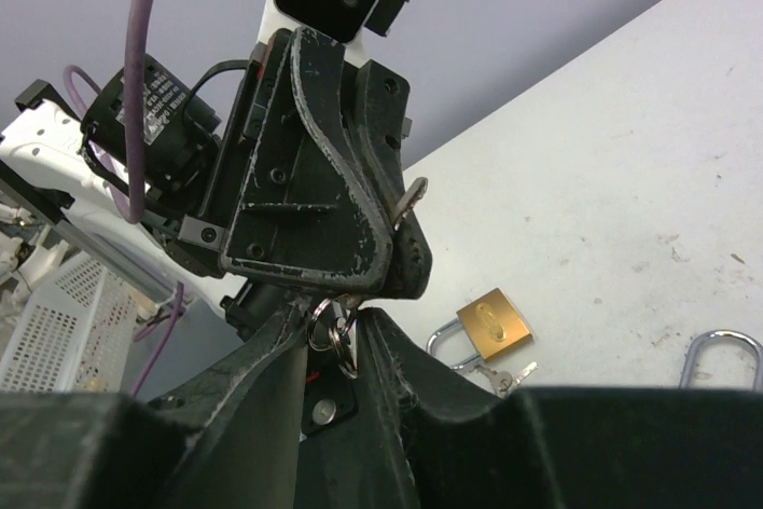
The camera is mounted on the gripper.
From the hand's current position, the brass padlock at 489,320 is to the right.
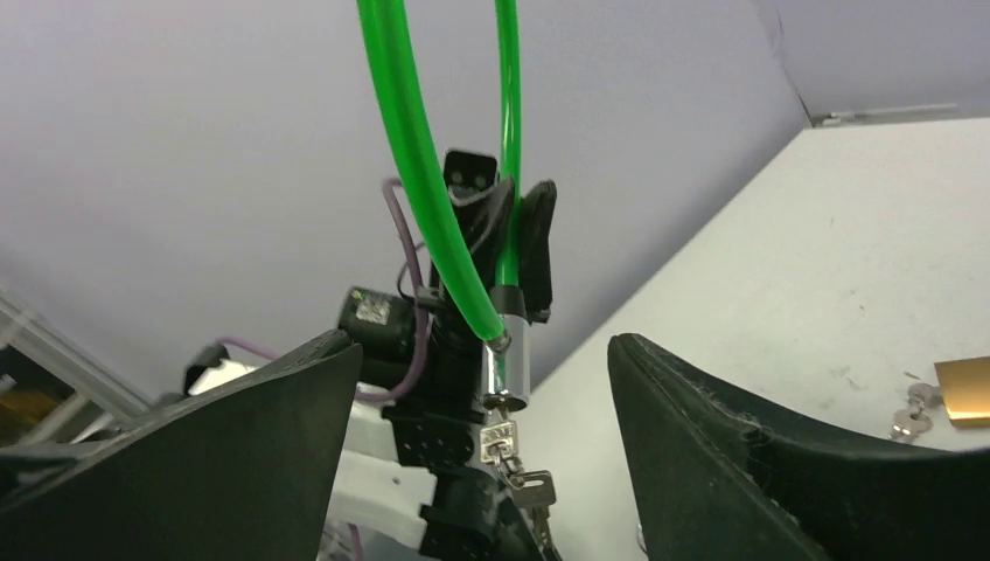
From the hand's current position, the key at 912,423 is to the right.
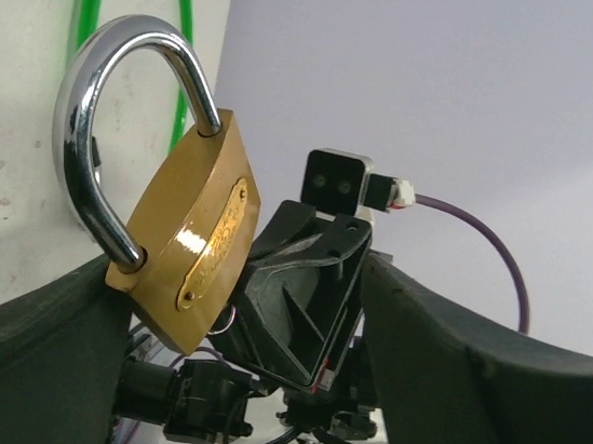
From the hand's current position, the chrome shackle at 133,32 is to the left.
